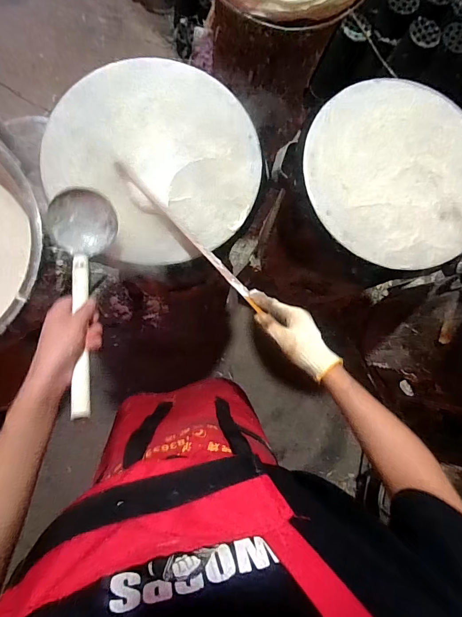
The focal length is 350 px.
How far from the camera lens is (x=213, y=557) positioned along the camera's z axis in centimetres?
27.3

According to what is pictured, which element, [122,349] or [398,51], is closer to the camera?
[398,51]

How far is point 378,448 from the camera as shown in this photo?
45.0 centimetres

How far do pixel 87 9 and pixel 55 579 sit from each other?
1985mm

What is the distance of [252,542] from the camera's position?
0.920 ft

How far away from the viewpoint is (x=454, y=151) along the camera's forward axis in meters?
0.684

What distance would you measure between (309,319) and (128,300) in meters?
1.025

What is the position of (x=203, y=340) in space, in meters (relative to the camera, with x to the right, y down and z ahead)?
(-0.110, 0.128, 1.390)

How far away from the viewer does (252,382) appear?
1.448 meters

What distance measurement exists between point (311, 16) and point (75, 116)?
0.474 m

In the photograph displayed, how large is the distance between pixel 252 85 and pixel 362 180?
447 mm

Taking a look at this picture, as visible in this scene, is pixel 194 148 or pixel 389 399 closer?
pixel 194 148

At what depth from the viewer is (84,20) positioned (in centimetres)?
147.8

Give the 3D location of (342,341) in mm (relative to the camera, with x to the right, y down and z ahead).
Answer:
(398, 116, 1240)

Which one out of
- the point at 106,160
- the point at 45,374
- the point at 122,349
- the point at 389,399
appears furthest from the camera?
the point at 122,349

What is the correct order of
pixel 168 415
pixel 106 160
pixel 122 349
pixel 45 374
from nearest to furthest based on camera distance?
pixel 45 374, pixel 106 160, pixel 168 415, pixel 122 349

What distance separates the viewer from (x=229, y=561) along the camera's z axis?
0.874 feet

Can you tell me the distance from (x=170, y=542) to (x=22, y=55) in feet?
6.152

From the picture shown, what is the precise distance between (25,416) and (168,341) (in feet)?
3.392

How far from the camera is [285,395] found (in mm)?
1453

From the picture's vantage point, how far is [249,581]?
25.3 cm

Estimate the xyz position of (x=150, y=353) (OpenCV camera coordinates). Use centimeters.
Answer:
(-32.3, 18.4, 140.9)
